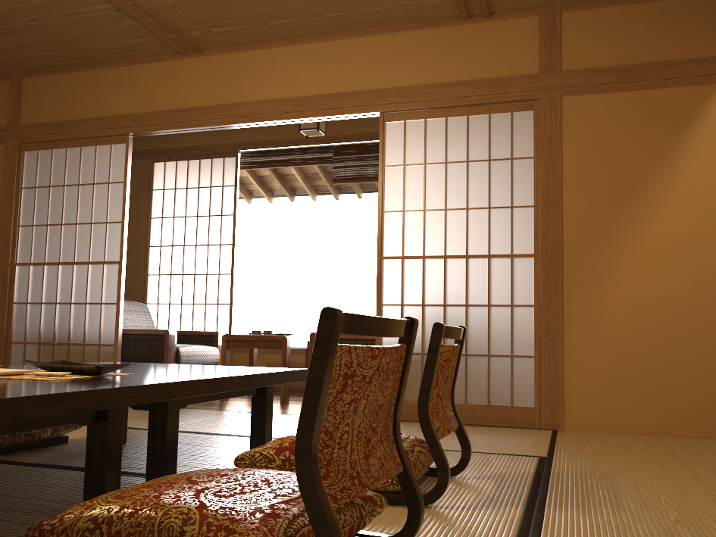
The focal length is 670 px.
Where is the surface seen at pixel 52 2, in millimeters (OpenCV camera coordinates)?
(-1870, -1629, 4128)

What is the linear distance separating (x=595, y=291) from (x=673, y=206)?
63 cm

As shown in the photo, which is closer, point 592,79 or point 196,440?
point 196,440

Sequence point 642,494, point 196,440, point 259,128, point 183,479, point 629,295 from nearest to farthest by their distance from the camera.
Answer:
1. point 183,479
2. point 642,494
3. point 196,440
4. point 629,295
5. point 259,128

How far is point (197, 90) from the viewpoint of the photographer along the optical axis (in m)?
4.75

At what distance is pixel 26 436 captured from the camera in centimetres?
273

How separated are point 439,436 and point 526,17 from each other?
9.79 ft

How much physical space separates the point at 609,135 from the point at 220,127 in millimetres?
2554

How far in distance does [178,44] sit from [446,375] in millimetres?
3512

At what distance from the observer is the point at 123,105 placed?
16.2 ft

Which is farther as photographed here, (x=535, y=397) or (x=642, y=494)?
(x=535, y=397)

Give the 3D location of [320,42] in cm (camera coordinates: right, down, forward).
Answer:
(-25, -150, 449)

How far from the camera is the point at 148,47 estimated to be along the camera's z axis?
4742 millimetres

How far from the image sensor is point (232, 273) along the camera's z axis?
6.40 metres

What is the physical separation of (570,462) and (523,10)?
2711 millimetres

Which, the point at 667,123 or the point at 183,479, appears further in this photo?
the point at 667,123

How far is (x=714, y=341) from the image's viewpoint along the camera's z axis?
11.8 ft

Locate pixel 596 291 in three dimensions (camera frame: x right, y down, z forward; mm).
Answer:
(1350, 129, 3800)

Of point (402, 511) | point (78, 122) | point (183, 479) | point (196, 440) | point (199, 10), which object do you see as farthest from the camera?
point (78, 122)

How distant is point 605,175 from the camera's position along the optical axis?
3.86m

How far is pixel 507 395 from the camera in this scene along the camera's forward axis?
7000 millimetres

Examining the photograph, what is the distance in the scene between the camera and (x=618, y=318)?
12.3 feet

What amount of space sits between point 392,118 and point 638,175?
1516 millimetres
